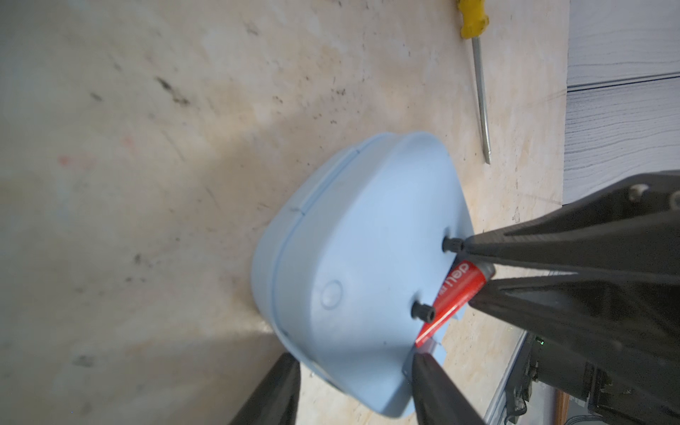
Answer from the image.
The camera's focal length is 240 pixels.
(1) By how much, and which way, is the red battery at (468,276) off to the side of the gripper? Tell me briefly.
Solution: Approximately 0.050 meters to the right.
(2) By how much, and which way, is the screwdriver at (475,20) off to the side of the gripper? Tell me briefly.
Solution: Approximately 0.081 meters to the right.
(3) How far must I push the gripper forward so the fingertips line up with the screwdriver at (475,20)? Tell me briefly.
Solution: I'd say 0.128 meters.
